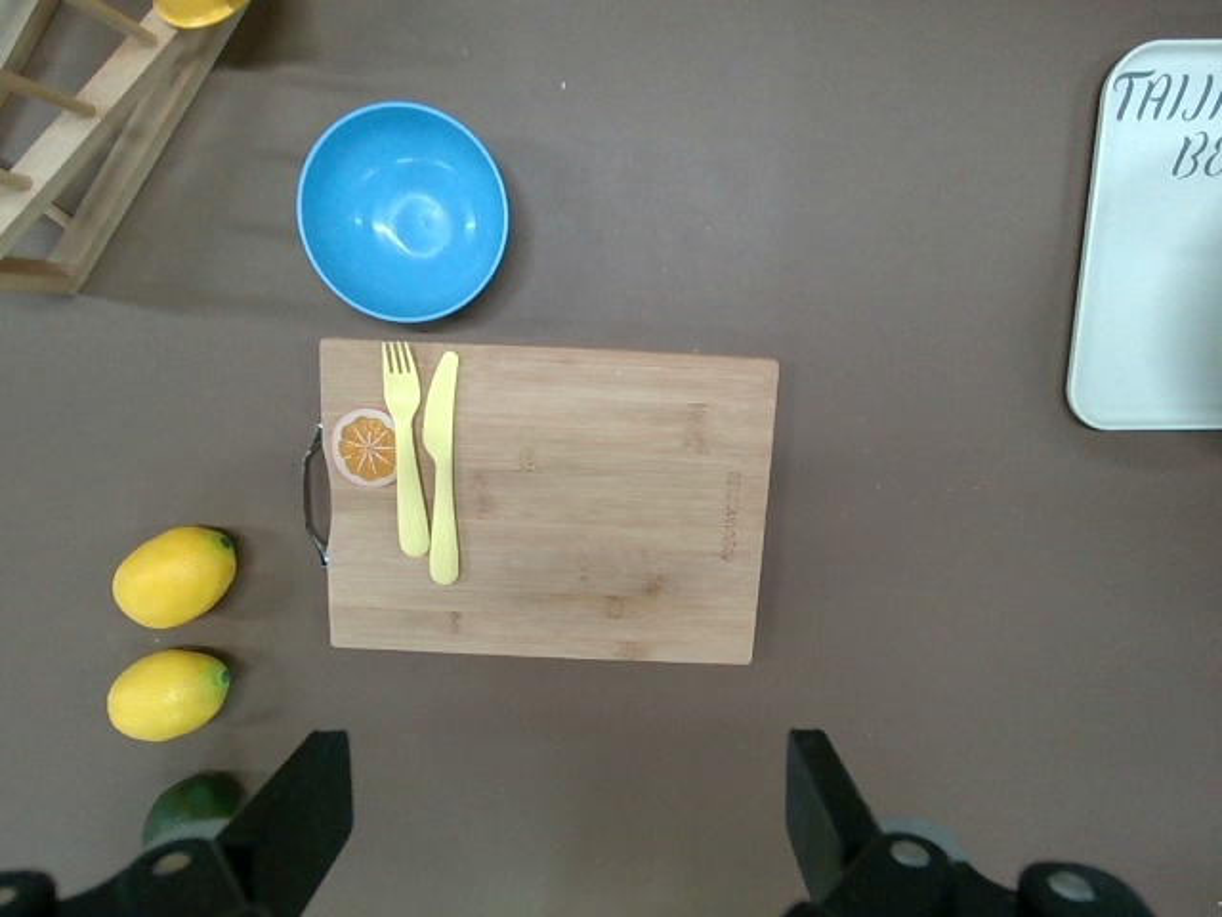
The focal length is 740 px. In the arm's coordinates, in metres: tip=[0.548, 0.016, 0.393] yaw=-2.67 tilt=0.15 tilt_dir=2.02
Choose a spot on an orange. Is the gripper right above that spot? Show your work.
Orange: at (363, 438)
Where the gripper would land: (603, 426)
Gap right in the picture ≈ -0.174 m
Gap up in the picture ≈ -0.005 m
Picture right, in the arm's axes = (cos(yaw), sin(yaw)) = (cos(-2.67), sin(-2.67)) = (-0.891, -0.454)
Picture up, in the arm's axes = (-sin(yaw), cos(yaw)) = (0.454, -0.891)
Move = gap right · picture right + gap up · picture up = -0.174 · (-0.891, -0.454) + (-0.005) · (0.454, -0.891) = (0.153, 0.083) m
New position = tip + move = (0.548, 0.016) + (0.153, 0.083) = (0.701, 0.099) m
Length of the move = √(0.153² + 0.083²) = 0.174 m
Lined up (within 0.02 m)? 0.174 ≥ 0.02, so no
